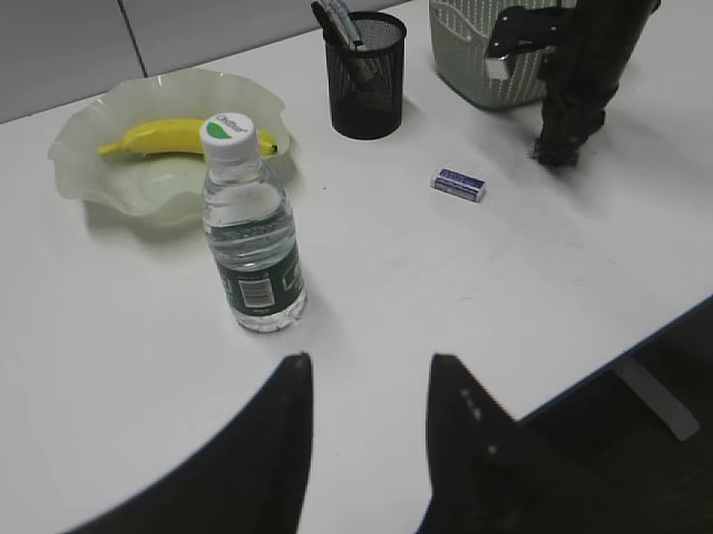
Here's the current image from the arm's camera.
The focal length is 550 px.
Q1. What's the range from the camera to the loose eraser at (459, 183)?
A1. Approximately 50.9 cm

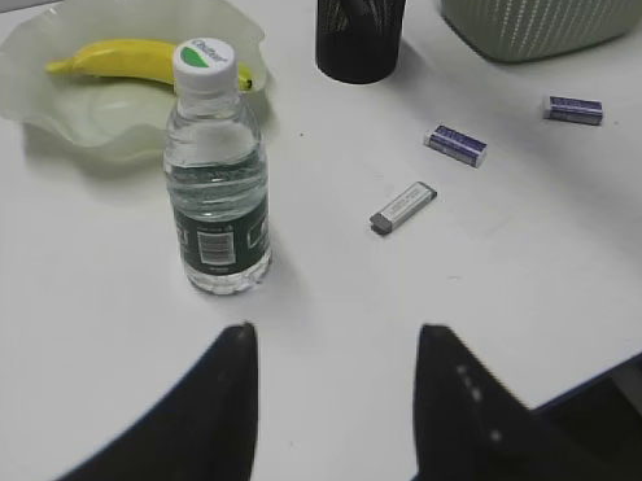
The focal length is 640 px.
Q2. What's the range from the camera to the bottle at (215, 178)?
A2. Approximately 33.7 cm

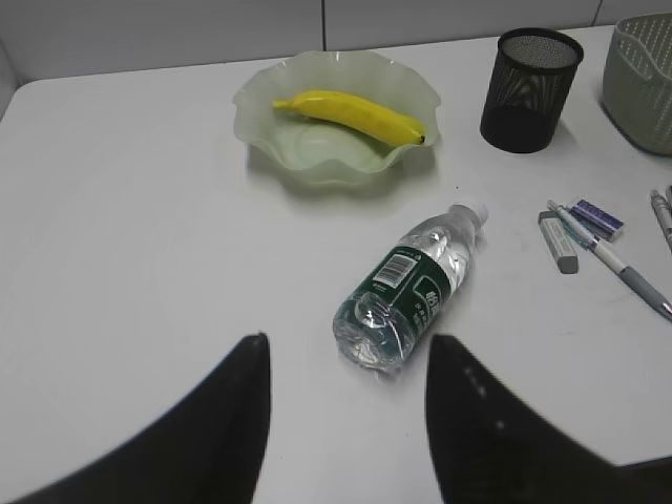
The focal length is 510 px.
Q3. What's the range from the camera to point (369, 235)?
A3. Approximately 47.7 cm

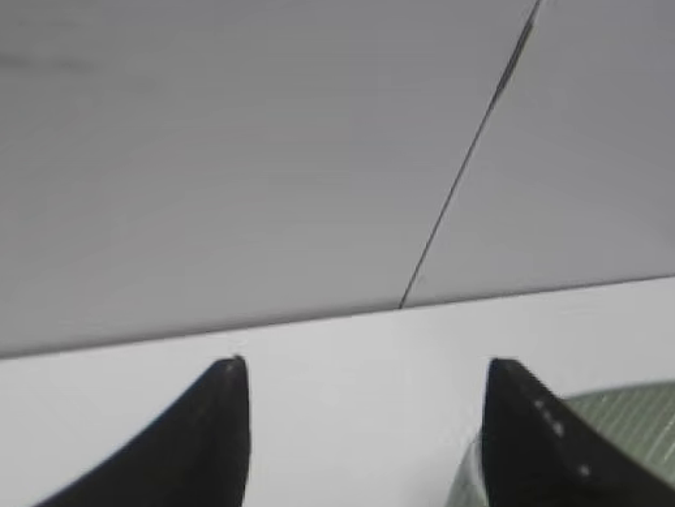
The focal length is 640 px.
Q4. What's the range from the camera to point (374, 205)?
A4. Approximately 41.2 cm

